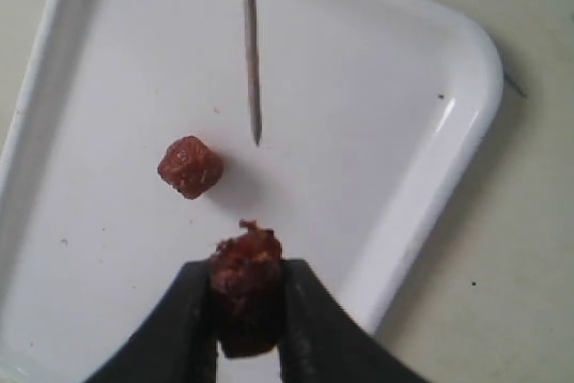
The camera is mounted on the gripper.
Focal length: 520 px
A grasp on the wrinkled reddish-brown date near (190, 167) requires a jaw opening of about 0.025 metres.
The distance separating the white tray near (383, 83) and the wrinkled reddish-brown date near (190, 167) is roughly 0.087 metres.
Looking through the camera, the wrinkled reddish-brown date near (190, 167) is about 0.219 metres away.
